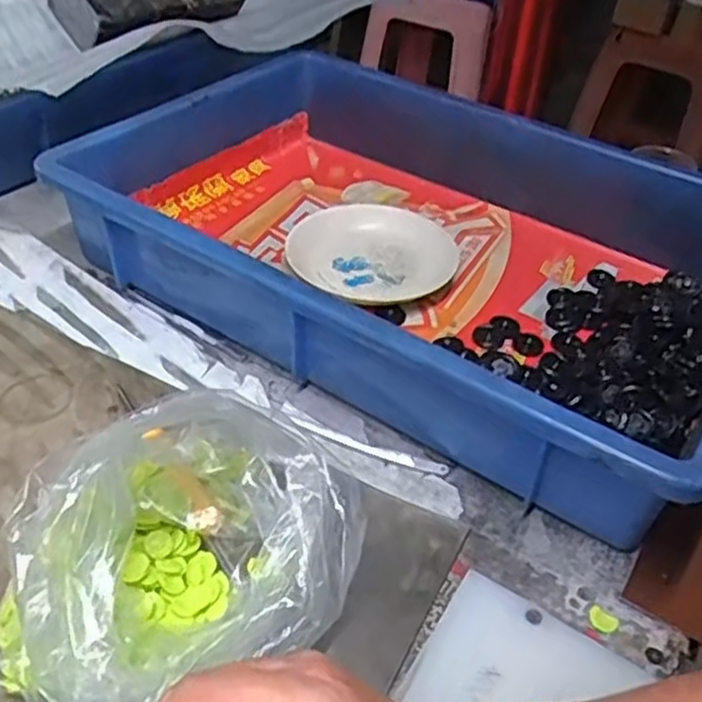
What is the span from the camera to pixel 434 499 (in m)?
0.390

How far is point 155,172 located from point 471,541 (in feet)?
1.140

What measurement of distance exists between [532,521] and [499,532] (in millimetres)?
19

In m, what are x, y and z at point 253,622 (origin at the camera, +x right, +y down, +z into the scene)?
(-0.039, 0.110, 0.303)

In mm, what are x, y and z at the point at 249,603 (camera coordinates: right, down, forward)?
(-42, 104, 310)

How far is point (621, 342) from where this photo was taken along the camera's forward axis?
1.533 ft

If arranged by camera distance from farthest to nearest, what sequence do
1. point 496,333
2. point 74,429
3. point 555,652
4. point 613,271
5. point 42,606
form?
point 613,271, point 496,333, point 74,429, point 555,652, point 42,606

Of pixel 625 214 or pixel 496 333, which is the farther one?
pixel 625 214

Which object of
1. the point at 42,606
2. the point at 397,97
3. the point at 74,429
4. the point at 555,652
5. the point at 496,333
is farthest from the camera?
the point at 397,97

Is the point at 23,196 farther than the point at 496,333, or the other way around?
the point at 23,196

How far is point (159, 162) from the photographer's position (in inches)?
21.50

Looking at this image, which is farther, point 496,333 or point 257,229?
point 257,229

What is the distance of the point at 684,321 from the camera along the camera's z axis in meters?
0.469

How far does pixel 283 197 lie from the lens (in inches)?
23.19

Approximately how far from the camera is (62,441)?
0.400 m

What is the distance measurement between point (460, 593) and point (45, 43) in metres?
0.505

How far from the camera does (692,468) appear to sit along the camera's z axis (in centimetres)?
30.8

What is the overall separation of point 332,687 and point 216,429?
0.460ft

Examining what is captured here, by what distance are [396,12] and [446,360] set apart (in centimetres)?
135.6

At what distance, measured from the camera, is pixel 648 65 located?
1426 mm

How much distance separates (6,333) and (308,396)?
0.622 feet

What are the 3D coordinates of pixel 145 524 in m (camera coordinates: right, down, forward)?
(-0.095, 0.080, 0.345)

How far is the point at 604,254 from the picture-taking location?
55.2 cm
